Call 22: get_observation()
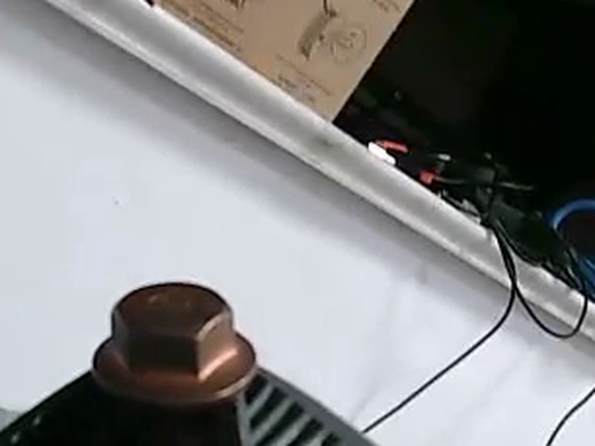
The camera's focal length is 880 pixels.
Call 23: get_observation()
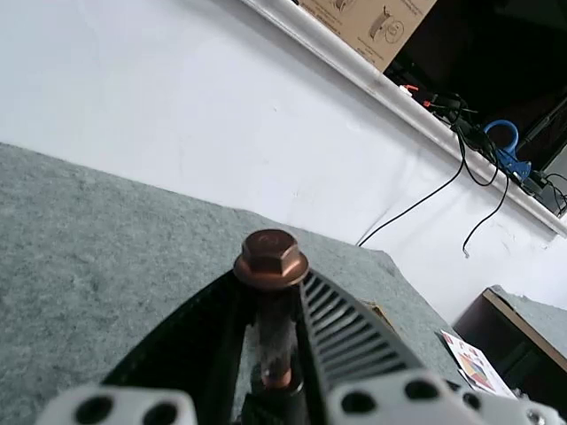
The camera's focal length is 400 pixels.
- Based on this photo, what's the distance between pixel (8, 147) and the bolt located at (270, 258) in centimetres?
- 37.7 cm
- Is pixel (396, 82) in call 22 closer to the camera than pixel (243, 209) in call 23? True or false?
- false
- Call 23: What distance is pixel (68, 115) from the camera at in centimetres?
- 40.1 cm
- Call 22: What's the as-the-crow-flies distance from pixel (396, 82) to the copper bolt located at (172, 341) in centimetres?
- 71.7 cm
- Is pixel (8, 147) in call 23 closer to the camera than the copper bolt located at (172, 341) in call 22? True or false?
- false
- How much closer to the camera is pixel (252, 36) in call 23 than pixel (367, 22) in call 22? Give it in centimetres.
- 18.4 cm
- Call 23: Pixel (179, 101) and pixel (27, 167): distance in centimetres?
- 16.4 cm
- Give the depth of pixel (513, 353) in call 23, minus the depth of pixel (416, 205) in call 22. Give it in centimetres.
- 48.6 cm
